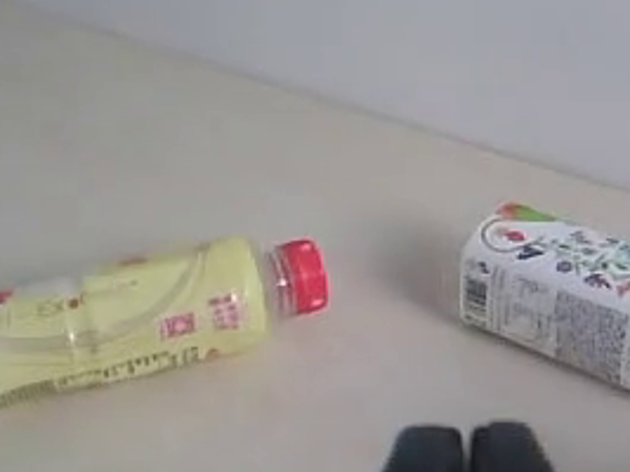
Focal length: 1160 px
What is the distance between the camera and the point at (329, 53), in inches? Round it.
That's 34 inches.
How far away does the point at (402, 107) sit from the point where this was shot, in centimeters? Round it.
Estimated at 84 centimeters.
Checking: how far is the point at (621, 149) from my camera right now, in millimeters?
About 739 millimeters from the camera.
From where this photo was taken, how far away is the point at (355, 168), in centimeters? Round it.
I'd estimate 80 centimeters.
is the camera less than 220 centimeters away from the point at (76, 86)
yep
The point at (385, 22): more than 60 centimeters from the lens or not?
yep
